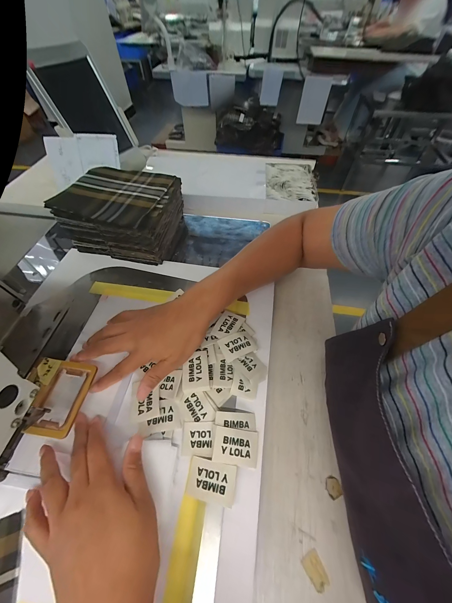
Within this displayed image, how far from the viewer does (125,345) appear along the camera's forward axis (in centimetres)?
28.2

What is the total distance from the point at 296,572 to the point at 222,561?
71 mm

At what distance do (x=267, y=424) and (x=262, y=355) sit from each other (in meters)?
0.084

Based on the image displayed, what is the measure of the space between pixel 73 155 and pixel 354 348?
25.58 inches

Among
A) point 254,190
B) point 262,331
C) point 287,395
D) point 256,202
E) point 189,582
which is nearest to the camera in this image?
point 189,582

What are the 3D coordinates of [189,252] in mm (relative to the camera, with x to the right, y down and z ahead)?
(-71, -93, 425)

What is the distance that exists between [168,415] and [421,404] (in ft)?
0.811

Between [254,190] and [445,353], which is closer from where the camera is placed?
[445,353]

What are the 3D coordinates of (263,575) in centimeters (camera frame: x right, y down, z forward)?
(3.6, 26.2, 21.1)

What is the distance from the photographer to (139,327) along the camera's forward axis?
0.282 metres

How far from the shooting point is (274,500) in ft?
0.790

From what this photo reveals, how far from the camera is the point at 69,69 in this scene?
51.7cm

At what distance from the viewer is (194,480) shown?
0.763 ft

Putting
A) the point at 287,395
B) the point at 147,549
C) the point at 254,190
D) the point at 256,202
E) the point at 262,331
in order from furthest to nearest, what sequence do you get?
1. the point at 254,190
2. the point at 256,202
3. the point at 262,331
4. the point at 287,395
5. the point at 147,549

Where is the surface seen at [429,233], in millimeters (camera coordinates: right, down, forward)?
(181, -61, 197)

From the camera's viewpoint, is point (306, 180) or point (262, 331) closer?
point (262, 331)

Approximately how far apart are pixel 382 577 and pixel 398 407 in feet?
0.395

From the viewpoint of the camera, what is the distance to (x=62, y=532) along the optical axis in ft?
0.580

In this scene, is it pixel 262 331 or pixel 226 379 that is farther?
pixel 262 331

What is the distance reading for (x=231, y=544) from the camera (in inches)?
8.67

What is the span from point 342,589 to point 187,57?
2.847 meters

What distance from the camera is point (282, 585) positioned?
207mm

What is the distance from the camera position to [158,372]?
269 millimetres
